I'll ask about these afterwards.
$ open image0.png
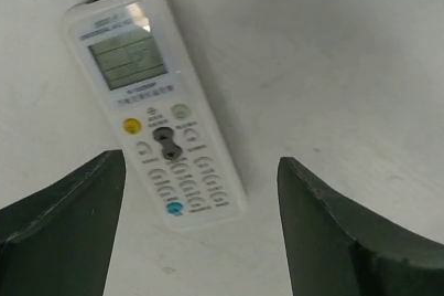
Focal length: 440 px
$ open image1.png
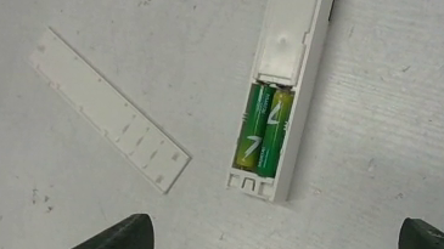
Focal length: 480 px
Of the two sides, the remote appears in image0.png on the left.
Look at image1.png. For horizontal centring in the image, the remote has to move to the left.
